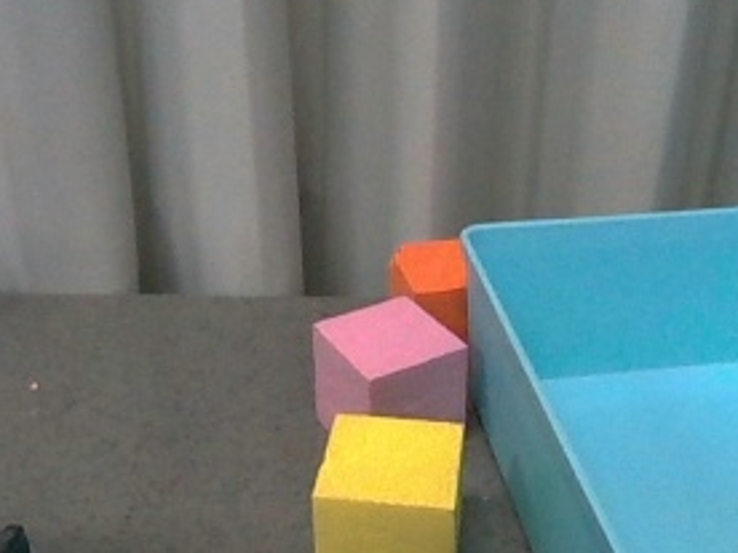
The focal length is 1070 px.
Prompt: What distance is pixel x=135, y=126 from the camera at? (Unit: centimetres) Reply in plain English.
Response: Along the camera's viewing axis, pixel x=135, y=126 is 69.3 centimeters out.

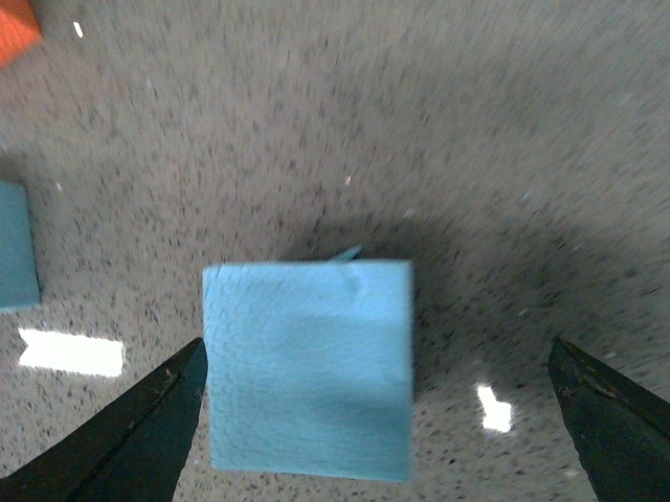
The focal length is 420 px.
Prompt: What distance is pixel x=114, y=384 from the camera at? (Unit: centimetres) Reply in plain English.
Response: Along the camera's viewing axis, pixel x=114, y=384 is 19.4 centimeters out.

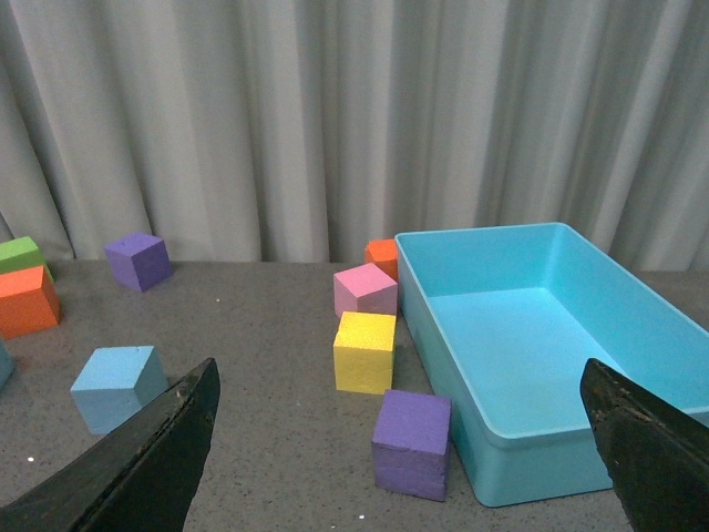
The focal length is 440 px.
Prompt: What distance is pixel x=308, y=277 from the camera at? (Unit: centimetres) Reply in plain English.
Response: Along the camera's viewing axis, pixel x=308, y=277 is 67.6 centimeters out.

